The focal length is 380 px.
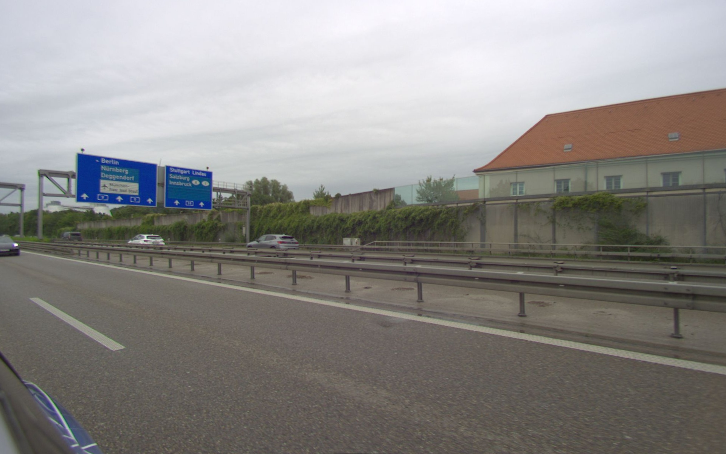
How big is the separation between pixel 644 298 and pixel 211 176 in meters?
58.2

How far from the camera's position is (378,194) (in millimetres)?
38453

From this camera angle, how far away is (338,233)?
1669 inches

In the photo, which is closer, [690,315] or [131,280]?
[690,315]

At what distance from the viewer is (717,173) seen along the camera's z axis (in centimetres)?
2383

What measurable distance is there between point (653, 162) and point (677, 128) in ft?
12.3

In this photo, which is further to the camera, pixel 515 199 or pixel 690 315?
pixel 515 199

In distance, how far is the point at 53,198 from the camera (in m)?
43.0

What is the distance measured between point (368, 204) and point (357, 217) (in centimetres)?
181

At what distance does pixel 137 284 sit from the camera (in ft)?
36.0

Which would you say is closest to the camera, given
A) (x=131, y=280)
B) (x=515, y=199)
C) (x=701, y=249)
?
(x=131, y=280)

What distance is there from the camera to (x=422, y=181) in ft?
150

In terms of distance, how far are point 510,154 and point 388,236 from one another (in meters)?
12.9

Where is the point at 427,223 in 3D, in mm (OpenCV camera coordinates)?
(5973, -199, 32251)

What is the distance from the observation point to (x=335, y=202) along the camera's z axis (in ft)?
148

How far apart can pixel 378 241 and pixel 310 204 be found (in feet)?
53.2

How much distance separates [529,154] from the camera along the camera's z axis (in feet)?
102

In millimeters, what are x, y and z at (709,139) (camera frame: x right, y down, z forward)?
(23038, -5486, 24709)

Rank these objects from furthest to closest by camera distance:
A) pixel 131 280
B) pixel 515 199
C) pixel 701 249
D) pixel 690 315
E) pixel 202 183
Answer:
1. pixel 202 183
2. pixel 515 199
3. pixel 701 249
4. pixel 131 280
5. pixel 690 315

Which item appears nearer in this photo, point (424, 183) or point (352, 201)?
point (352, 201)

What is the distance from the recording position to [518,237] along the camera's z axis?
26931 mm

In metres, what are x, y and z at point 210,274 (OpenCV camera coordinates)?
(-5.16, 1.66, 13.21)

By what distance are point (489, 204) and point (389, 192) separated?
1142cm
